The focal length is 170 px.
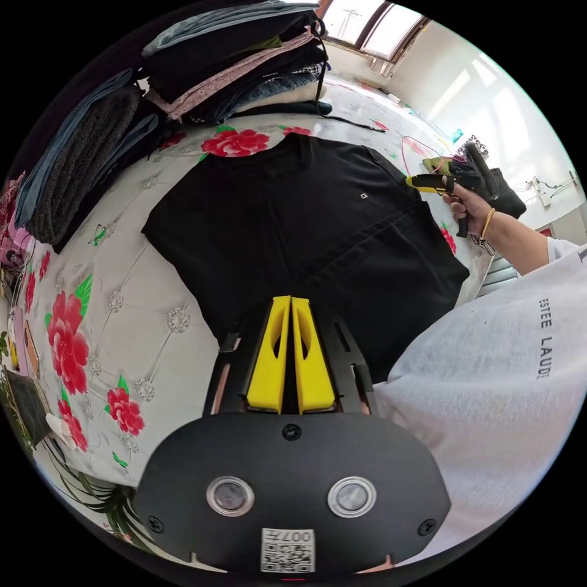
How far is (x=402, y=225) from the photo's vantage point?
1.136ft

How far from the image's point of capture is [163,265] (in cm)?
24.3

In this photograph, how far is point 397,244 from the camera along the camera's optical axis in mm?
328

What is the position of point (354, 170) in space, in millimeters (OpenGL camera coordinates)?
(152, 330, -358)

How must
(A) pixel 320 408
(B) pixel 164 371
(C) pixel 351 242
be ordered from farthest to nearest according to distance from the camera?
1. (C) pixel 351 242
2. (B) pixel 164 371
3. (A) pixel 320 408

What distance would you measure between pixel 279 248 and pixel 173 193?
0.250 metres

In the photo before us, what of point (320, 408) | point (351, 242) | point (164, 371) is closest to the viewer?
point (320, 408)

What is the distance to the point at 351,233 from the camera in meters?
0.318

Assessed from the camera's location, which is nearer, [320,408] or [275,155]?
[320,408]

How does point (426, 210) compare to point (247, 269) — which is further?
point (426, 210)

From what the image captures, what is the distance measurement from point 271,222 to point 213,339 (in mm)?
219

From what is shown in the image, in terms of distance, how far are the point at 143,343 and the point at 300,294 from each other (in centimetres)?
28.1

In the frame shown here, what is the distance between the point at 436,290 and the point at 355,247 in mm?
231

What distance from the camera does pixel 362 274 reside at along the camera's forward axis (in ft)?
0.994

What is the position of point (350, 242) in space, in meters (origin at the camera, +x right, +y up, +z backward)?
(0.106, 0.109, -0.313)

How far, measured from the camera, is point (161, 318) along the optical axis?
9.00 inches

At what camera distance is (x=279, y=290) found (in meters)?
0.272

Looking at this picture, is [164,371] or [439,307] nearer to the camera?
[164,371]

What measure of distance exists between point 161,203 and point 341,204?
370mm

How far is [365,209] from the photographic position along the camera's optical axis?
339mm

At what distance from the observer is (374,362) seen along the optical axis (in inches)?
11.13

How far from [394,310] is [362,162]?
0.404 metres

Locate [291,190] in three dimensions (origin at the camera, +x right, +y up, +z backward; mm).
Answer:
(-8, 221, -312)
